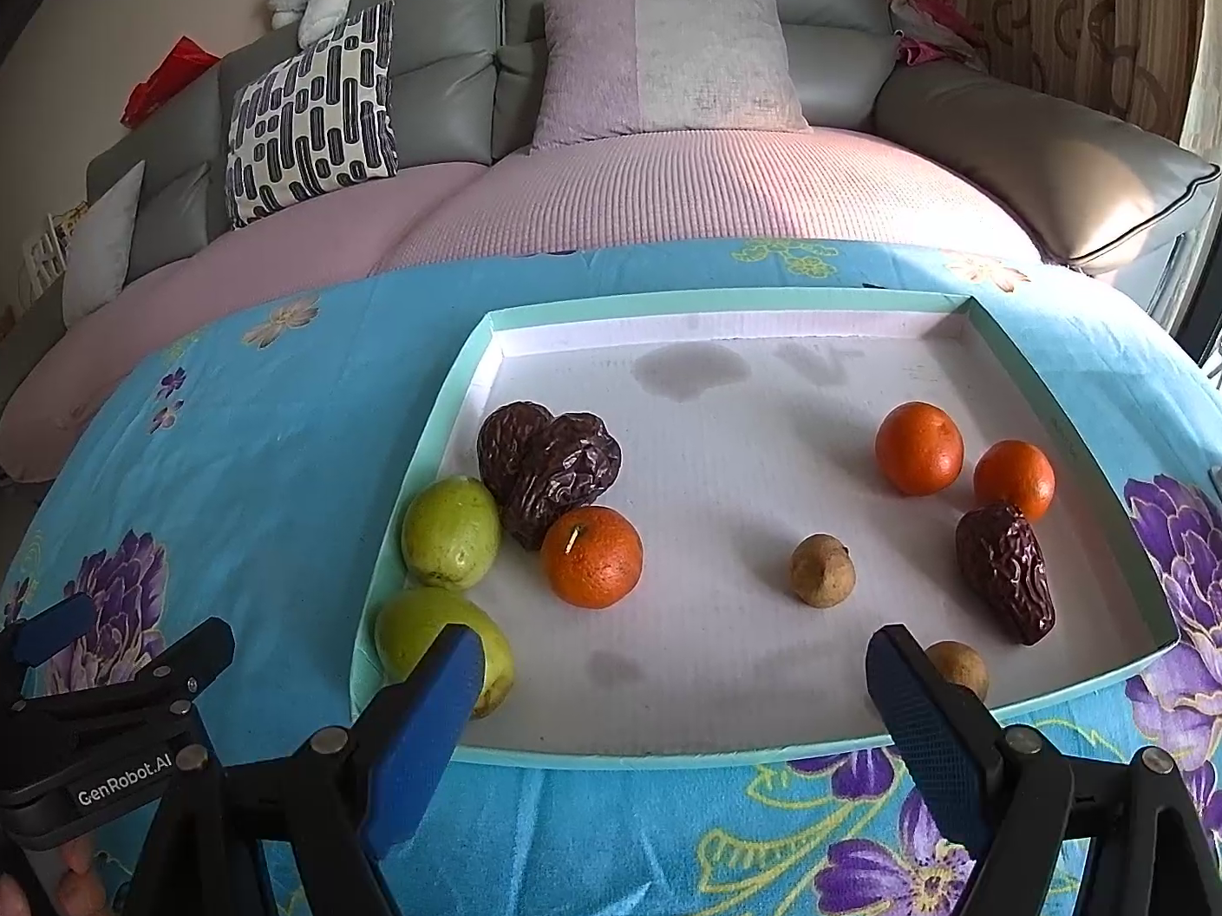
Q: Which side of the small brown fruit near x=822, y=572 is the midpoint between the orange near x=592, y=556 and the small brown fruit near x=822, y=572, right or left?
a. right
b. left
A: b
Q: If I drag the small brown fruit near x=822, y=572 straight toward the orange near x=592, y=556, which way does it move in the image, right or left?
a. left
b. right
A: a
